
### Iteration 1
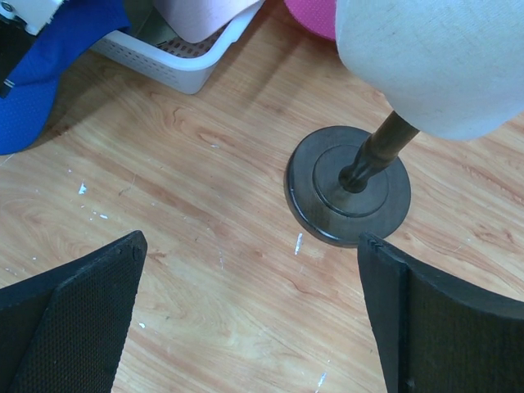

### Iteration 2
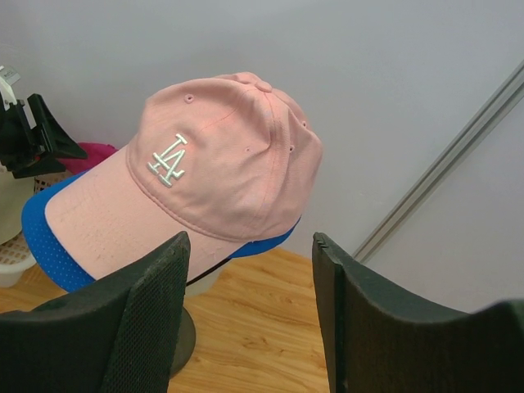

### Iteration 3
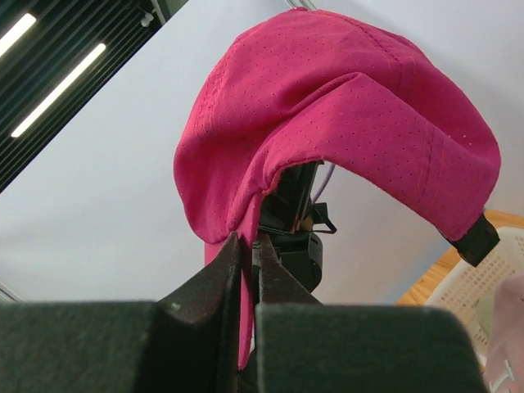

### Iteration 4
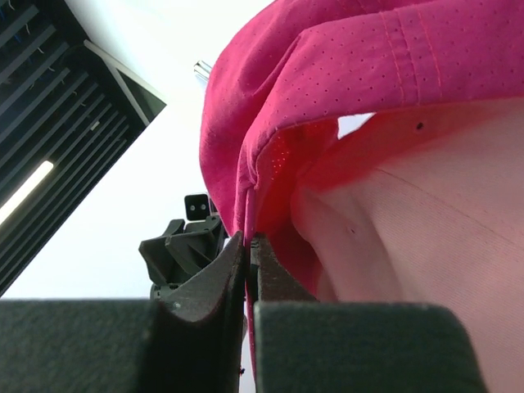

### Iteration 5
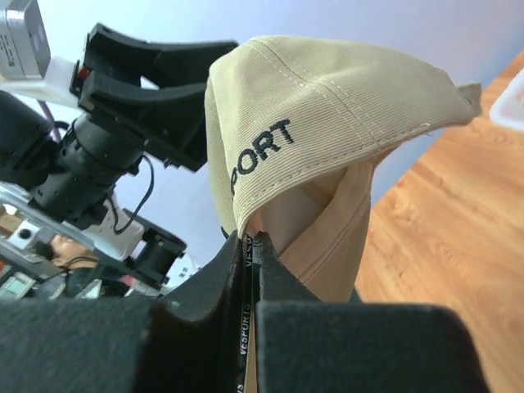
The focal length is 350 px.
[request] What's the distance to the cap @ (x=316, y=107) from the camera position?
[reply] 13.1 centimeters
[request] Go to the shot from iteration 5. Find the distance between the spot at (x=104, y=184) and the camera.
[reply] 31.2 centimeters
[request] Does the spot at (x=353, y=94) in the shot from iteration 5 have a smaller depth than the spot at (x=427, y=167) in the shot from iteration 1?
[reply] Yep
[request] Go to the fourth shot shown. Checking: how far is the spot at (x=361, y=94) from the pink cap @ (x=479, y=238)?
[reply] 7.1 centimeters
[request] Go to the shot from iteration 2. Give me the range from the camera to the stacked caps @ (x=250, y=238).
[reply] 31.9 centimeters
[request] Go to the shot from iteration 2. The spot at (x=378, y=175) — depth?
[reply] 75.3 centimeters
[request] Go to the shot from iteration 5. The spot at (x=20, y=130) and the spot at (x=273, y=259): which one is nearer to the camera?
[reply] The spot at (x=273, y=259)
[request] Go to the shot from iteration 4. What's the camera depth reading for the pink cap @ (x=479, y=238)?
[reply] 13.0 centimeters
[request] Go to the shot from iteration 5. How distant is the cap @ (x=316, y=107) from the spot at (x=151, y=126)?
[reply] 16.9 centimeters
